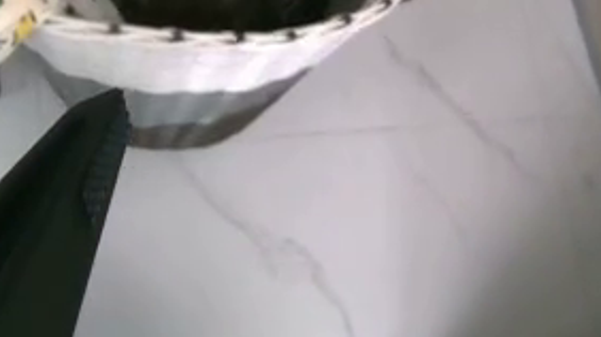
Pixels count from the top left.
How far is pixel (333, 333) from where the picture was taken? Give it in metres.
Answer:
0.940 m.
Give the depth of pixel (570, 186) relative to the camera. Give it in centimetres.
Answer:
115.6 cm.
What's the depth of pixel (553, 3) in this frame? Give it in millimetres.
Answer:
1225 mm.
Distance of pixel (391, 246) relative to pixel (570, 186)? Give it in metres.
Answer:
0.372 m.
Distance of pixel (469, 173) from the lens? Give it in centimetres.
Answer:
108.0 cm.
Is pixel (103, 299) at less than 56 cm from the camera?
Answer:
No.
